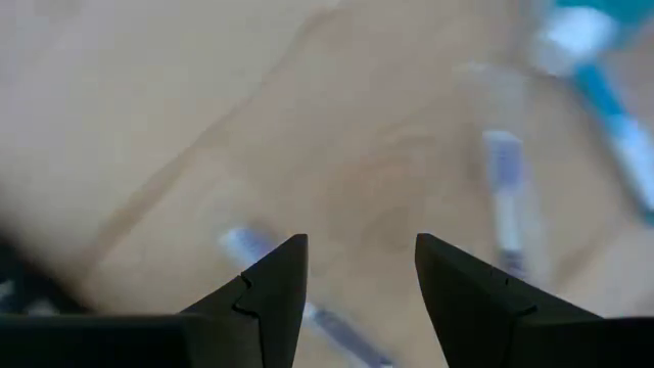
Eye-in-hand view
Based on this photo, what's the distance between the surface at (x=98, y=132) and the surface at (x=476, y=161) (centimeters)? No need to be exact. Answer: around 20 cm
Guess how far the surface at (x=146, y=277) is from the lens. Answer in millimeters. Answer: around 187 mm
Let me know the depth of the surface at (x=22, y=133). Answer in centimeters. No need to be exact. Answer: around 18 cm
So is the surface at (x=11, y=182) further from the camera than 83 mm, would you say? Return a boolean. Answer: true
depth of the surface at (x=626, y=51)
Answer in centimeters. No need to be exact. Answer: around 17 cm
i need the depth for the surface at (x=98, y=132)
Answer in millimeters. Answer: around 176 mm
